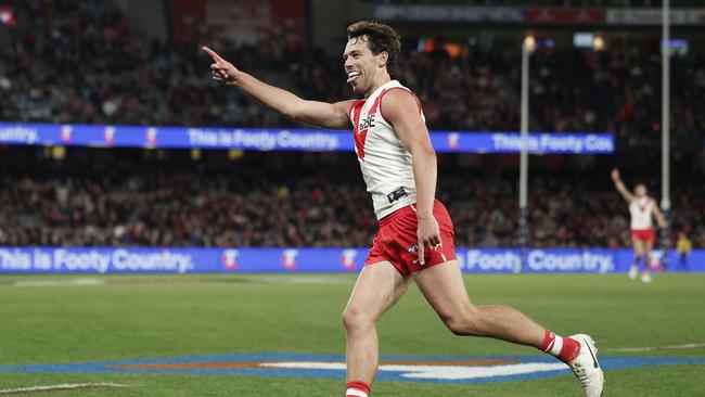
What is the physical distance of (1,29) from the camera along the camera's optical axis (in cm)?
4522

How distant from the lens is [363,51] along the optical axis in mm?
7398

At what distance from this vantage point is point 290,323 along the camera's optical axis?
652 inches

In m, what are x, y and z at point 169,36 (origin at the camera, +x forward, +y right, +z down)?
(49.12, -7.37, -6.54)

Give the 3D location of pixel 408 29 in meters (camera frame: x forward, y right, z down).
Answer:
(53.53, 2.45, -7.41)

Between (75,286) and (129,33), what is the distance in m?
21.7

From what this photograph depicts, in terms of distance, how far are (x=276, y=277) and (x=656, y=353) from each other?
22.0 m

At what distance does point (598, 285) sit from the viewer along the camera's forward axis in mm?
28234

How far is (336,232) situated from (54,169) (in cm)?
1050

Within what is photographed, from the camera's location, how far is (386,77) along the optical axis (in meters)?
7.45

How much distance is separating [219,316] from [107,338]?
13.4 feet

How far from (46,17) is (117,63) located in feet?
12.2

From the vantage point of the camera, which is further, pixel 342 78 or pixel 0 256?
pixel 342 78

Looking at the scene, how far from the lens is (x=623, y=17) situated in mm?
52406

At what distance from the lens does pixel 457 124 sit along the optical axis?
45312mm

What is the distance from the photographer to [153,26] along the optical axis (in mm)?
49094

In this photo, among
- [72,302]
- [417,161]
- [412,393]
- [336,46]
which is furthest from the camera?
[336,46]

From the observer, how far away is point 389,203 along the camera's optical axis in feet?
23.9

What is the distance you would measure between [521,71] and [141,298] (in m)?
30.4

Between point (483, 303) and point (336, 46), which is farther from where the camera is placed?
point (336, 46)

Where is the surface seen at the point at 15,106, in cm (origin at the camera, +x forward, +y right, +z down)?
(4088, -1130, -308)

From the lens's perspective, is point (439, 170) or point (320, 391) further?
point (439, 170)

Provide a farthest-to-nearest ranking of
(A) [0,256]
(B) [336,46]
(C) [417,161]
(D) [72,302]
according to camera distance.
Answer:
(B) [336,46]
(A) [0,256]
(D) [72,302]
(C) [417,161]
